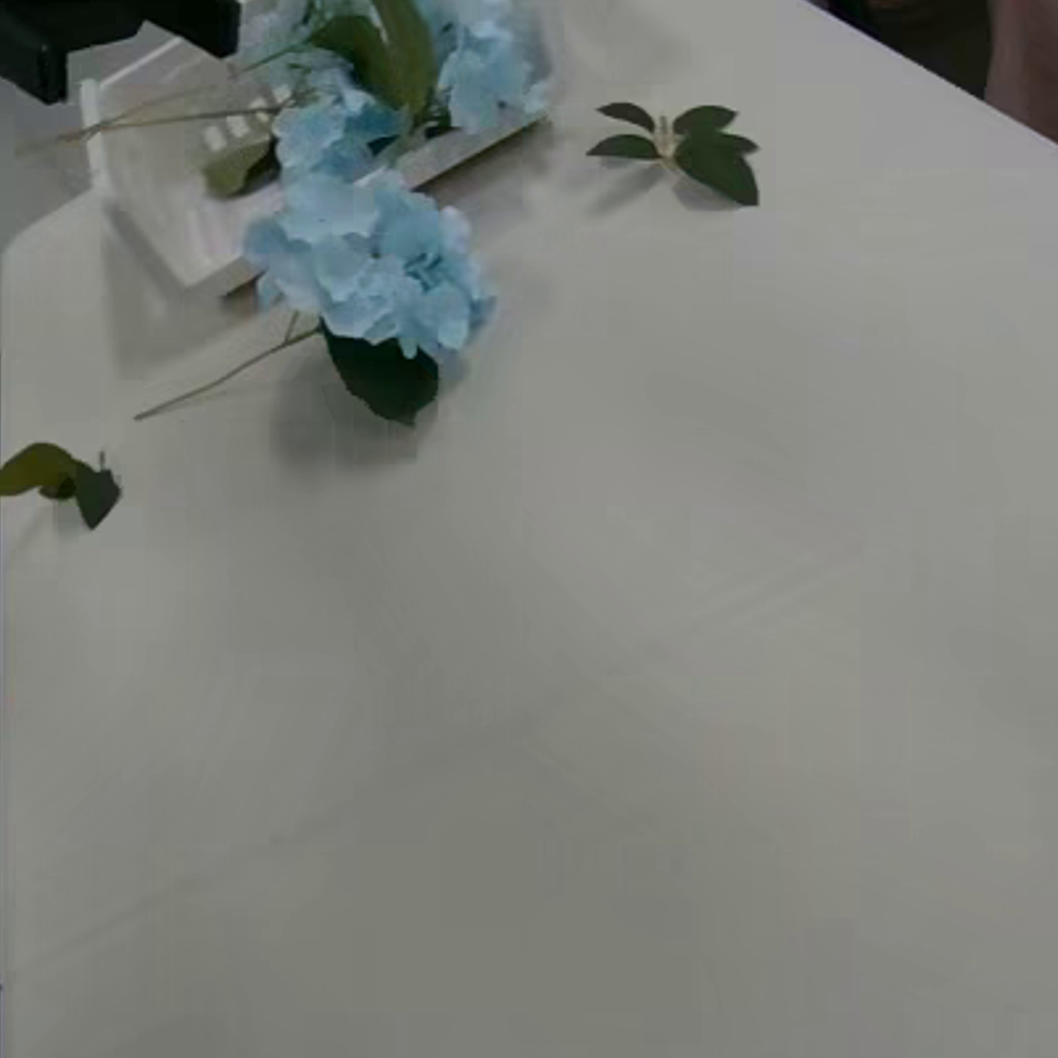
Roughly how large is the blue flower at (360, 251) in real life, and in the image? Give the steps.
True size ~ 14.7 cm
Edges: (276, 216), (492, 307)
Size in the image = sqrt((492 - 276)**2 + (307 - 216)**2) = 234 px
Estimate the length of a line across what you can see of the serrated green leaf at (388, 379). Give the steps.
True size ~ 7.2 cm
Edges: (331, 356), (433, 398)
Size in the image = sqrt((433 - 331)**2 + (398 - 356)**2) = 110 px
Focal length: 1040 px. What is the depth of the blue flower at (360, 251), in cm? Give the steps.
Distance from the camera = focal length * true size / size in the image = 1040 * 14.7 / 234 = 65.3 cm
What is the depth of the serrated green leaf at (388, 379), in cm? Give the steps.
Distance from the camera = focal length * true size / size in the image = 1040 * 7.2 / 110 = 68.1 cm
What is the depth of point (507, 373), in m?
0.662
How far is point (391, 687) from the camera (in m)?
0.552
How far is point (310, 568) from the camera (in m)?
0.629
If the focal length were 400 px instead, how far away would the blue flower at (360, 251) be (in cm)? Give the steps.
Distance from the camera = focal length * true size / size in the image = 400 * 14.7 / 234 = 25.1 cm
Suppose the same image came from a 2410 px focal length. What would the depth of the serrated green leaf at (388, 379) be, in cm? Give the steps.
Distance from the camera = focal length * true size / size in the image = 2410 * 7.2 / 110 = 157.7 cm
